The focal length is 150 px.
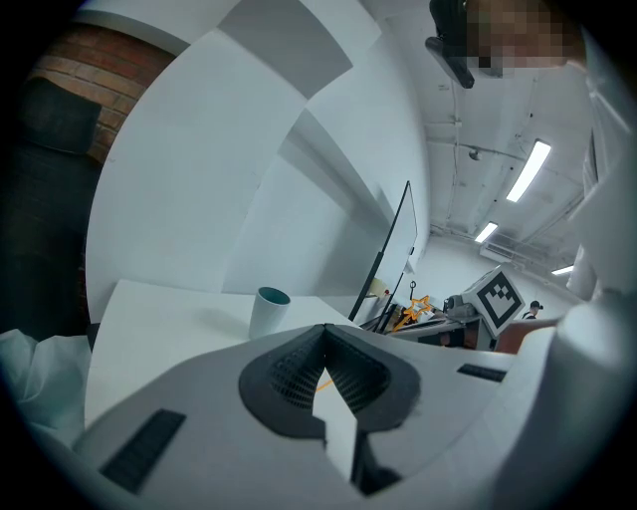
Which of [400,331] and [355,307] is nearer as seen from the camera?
[400,331]

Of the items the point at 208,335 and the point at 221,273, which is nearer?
the point at 208,335

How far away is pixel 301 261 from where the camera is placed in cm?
88.8

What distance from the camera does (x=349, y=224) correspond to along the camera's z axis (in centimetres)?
112.2

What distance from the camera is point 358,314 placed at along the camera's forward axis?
202.7 cm

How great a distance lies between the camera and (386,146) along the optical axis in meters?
0.885

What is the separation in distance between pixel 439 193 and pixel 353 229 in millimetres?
2855

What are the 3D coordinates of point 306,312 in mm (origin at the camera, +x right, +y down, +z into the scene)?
(-59, 232, 573)

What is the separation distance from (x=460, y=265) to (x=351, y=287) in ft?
13.671

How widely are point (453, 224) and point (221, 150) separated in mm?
4956

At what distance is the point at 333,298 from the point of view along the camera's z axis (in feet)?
4.369

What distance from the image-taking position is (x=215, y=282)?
40.0cm

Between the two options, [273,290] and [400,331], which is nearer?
[400,331]

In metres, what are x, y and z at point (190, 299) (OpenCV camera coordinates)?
(-0.342, 0.120, 0.313)

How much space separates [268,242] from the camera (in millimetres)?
692

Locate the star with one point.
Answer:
(415, 308)

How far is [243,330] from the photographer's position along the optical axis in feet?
1.052

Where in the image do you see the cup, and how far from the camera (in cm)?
(270, 310), 29.1 cm

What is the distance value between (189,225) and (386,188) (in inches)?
47.36
